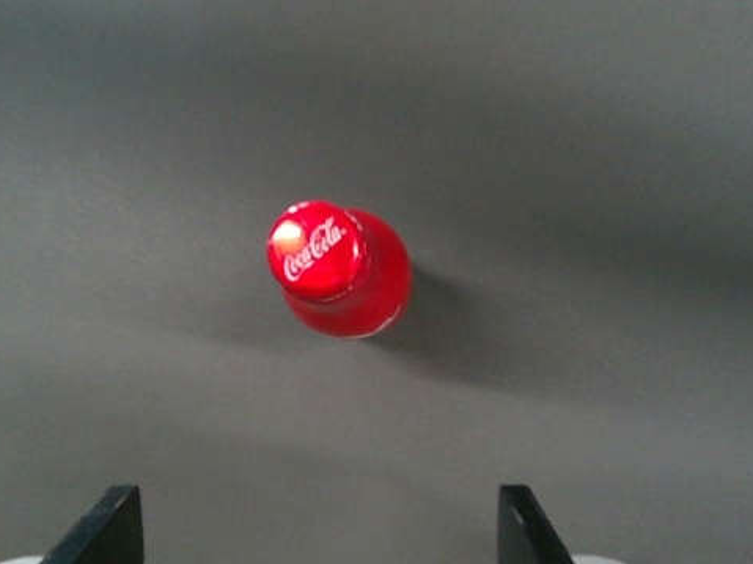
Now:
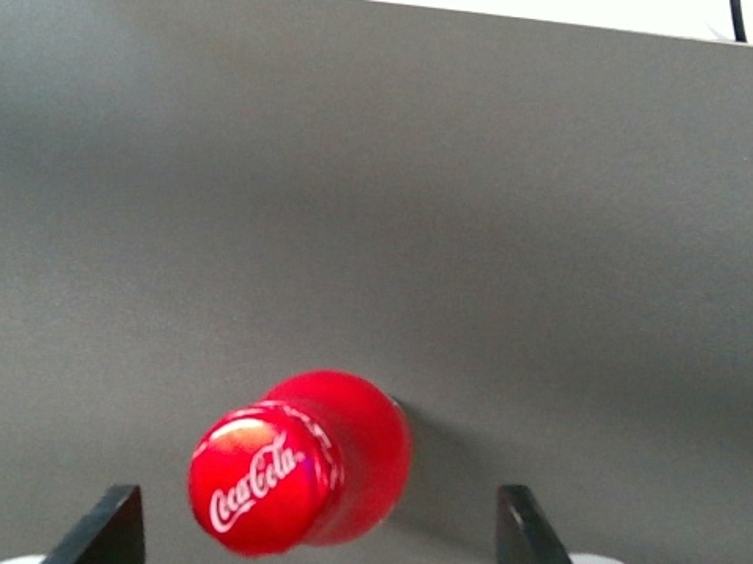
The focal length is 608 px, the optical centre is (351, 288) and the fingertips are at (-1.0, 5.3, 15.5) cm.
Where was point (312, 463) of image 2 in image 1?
[351, 241]
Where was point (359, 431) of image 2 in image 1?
[378, 246]
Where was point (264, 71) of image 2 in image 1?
out of view
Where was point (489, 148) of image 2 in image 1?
[480, 36]
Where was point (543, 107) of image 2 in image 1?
out of view
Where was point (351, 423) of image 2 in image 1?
[374, 236]
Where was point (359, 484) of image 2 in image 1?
[375, 285]
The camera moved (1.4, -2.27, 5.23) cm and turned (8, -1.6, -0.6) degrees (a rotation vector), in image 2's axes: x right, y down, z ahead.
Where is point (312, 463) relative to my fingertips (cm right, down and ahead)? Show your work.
Match in image 1: (351, 241)
Lens distortion: small
Without the rotation = (351, 241) rotated by (-8, 1.6, 0.6) degrees = (368, 326)
Shift in y = 326 - 463 = -137 px
Pixels from centre = 326 - 288 = 38 px
Depth = (focal length * move down - pixels from centre * move ahead) / shift = (608 * (-2.27) - 38 * 5.23) / (-137) = (-1380.16 - 198.74) / (-137) = -1578.9 / (-137) = 11.5 cm
Right of the camera = (x - centre x) * depth / focal length = (312 - 351) * 11.5 / 608 = -0.7 cm
Down from the camera = (y - centre y) * depth / focal length = (463 - 288) * 11.5 / 608 = 3.3 cm
Offset = (right, down, depth) - fingertips = (-0.7, 3.3, 11.5) - (-1.0, 5.3, 15.5) = (0.3, -2.0, -4.0) cm
Is that point where the fingertips would close? no
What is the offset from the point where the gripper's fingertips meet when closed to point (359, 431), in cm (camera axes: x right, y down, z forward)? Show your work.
Match in image 1: (378, 246)
Lens distortion: small
Without the rotation = (378, 246) rotated by (-8, 1.6, 0.6) degrees = (395, 331)
Shift in y = 331 - 431 = -100 px
Pixels from centre = 331 - 288 = 43 px
Depth = (focal length * move down - pixels from centre * move ahead) / shift = (608 * (-2.27) - 43 * 5.23) / (-100) = (-1380.16 - 224.89) / (-100) = -1605.05 / (-100) = 16.1 cm
Right of the camera = (x - centre x) * depth / focal length = (359 - 351) * 16.1 / 608 = 0.2 cm
Down from the camera = (y - centre y) * depth / focal length = (431 - 288) * 16.1 / 608 = 3.8 cm
Offset = (right, down, depth) - fingertips = (0.2, 3.8, 16.1) - (-1.0, 5.3, 15.5) = (1.2, -1.5, 0.6) cm
Is that point where the fingertips would close? maybe
